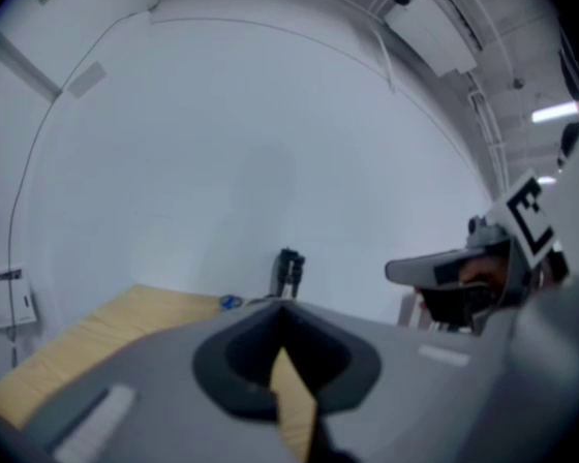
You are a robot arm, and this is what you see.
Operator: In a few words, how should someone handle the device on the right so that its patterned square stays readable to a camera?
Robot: Avoid covering or smudging the pattern.
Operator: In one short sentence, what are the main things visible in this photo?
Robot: There is a dark gripper, a gray surface, a tan tabletop, a white wall, ceiling lights, and a handheld device with a black-and-white square marker.
Operator: Depth estimate for the point at (220, 278), please. Report lengths in meters. Digits only.
Robot: 0.481
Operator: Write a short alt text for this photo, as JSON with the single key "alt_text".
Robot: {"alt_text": "Wide-angle gripper camera view of a room with a large white wall, a tan tabletop and a gray device bearing a black-and-white marker."}
Operator: The point at (275, 139) to the point @ (288, 272), how far? Report lengths in meters. Digits only.
Robot: 0.473
